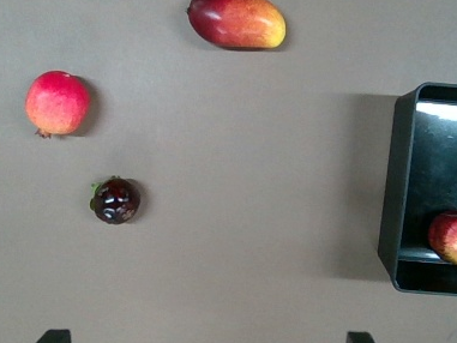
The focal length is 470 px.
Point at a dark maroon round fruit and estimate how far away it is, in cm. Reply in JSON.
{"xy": [115, 200], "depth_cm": 59.1}
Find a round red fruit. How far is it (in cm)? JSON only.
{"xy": [59, 102], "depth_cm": 55.8}
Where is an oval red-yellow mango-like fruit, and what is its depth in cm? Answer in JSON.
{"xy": [236, 20], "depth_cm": 55.2}
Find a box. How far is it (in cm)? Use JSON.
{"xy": [400, 175], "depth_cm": 55.6}
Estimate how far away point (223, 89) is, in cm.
61.5
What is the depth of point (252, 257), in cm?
64.4
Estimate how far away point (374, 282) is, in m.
0.65
